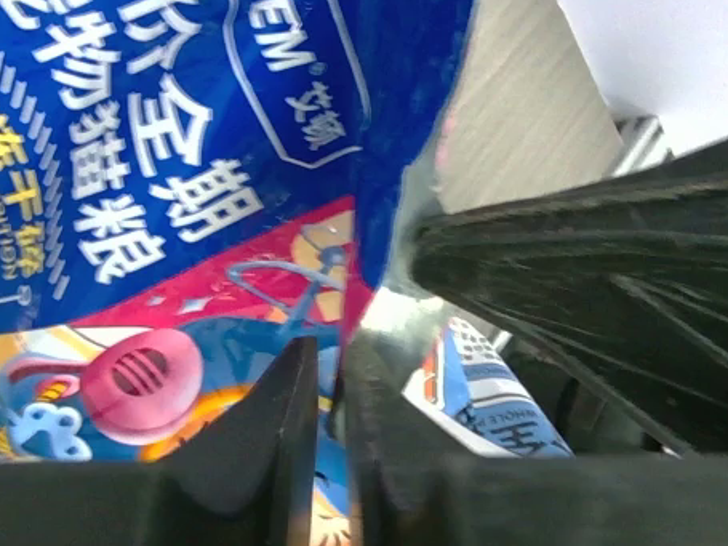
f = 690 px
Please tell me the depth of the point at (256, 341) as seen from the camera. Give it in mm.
Approximately 175 mm.
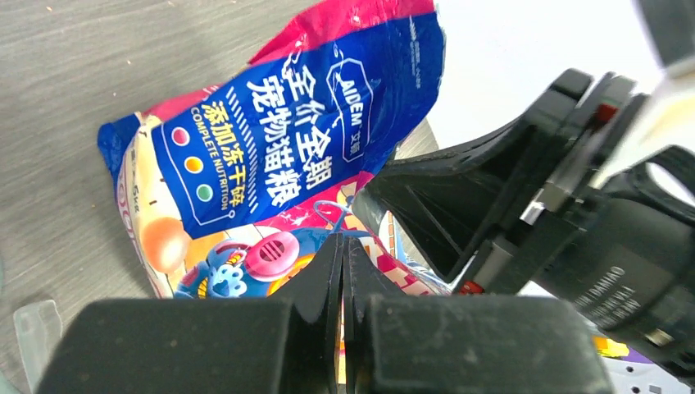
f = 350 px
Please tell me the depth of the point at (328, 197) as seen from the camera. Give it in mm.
Approximately 224 mm.
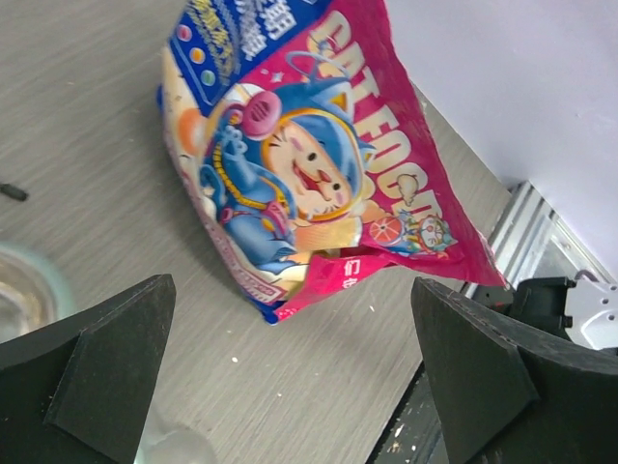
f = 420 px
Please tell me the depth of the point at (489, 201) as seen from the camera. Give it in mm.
Approximately 692 mm.
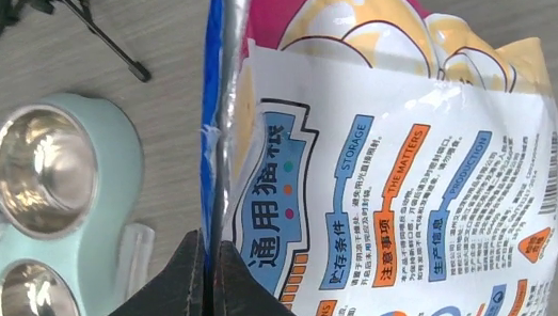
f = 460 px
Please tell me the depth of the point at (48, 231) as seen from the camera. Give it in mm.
Approximately 429 mm.
